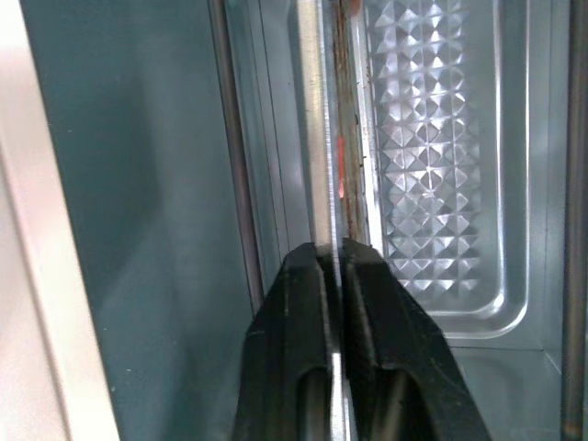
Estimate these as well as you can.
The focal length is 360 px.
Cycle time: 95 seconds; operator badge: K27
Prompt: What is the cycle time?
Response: The cycle time is 95 seconds.

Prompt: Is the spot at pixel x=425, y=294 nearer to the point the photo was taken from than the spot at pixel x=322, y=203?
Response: No

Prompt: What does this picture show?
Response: A black two-fingered gripper is closed around a long, thin, pale strip, with a silver metal panel patterned with raised diamonds beside it.

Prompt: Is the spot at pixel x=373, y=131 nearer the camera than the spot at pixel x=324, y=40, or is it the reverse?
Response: The spot at pixel x=324, y=40

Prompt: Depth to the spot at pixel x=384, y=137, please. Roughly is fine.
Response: Approximately 278 millimeters

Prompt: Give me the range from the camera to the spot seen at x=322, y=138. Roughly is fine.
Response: Approximately 78 millimeters

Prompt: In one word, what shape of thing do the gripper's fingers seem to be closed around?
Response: Strip

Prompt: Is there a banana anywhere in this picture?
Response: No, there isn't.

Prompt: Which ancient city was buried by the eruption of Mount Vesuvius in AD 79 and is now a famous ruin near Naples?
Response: The city was Pompeii.

